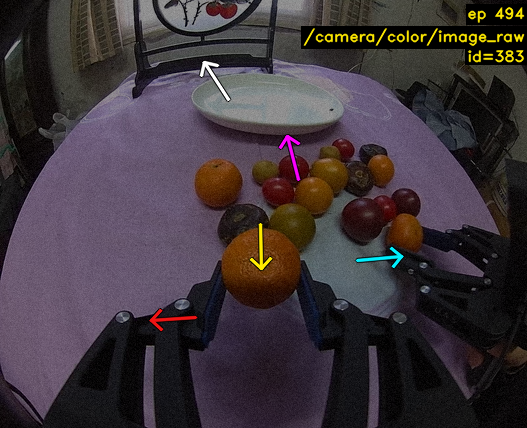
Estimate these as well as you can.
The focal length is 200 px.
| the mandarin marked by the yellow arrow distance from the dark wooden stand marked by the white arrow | 53.8 centimetres |
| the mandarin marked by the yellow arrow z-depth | 9.3 centimetres |
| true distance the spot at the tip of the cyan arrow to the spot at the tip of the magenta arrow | 21.0 centimetres |
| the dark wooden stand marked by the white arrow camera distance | 39.7 centimetres |
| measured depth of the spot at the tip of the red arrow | 7.1 centimetres |
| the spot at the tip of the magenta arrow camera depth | 26.7 centimetres |
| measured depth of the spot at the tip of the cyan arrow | 14.1 centimetres |
